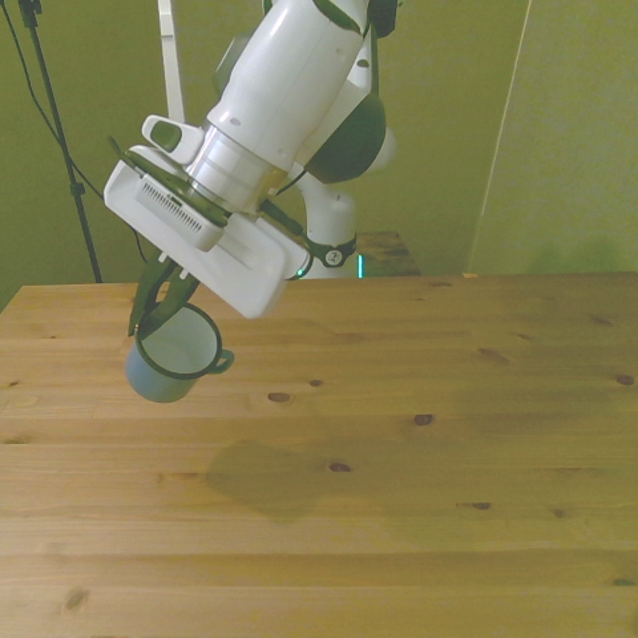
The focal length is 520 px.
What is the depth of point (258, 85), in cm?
41.6
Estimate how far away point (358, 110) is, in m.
0.509
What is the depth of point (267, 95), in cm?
41.7
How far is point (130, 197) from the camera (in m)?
0.501
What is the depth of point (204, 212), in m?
0.479
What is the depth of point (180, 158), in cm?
45.7
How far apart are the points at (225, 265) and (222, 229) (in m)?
0.032
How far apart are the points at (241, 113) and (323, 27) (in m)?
0.089
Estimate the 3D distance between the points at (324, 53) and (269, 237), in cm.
15.0
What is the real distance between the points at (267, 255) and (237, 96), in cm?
13.3
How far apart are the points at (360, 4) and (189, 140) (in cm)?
32.7
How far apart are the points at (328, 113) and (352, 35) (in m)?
0.088
